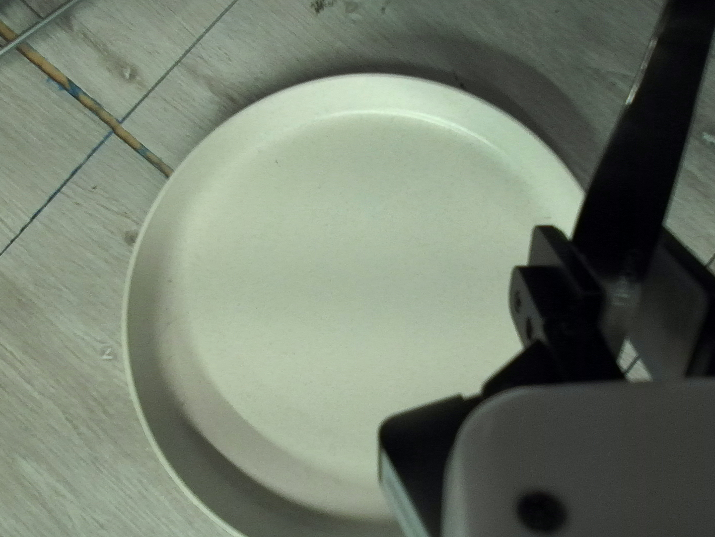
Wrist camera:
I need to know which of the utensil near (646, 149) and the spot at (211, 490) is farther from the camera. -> spot at (211, 490)
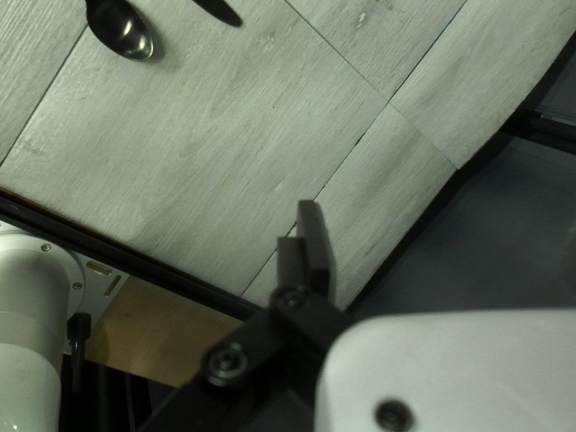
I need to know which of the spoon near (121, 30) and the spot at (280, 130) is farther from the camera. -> spot at (280, 130)
